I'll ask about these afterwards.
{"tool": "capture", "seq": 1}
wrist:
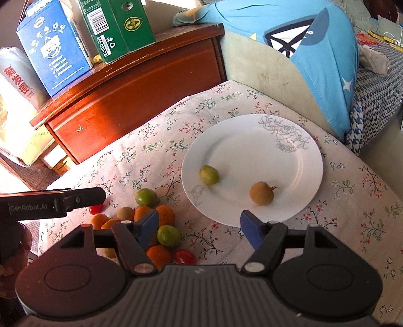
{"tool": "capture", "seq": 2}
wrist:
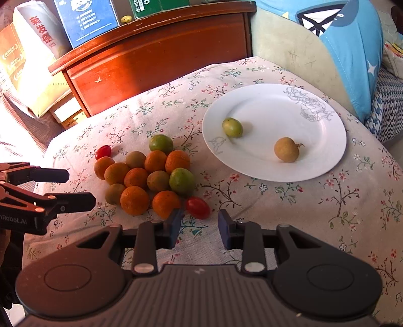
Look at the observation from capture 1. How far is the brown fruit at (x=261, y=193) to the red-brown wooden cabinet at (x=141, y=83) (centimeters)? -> About 33.5cm
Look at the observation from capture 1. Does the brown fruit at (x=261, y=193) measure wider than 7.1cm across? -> No
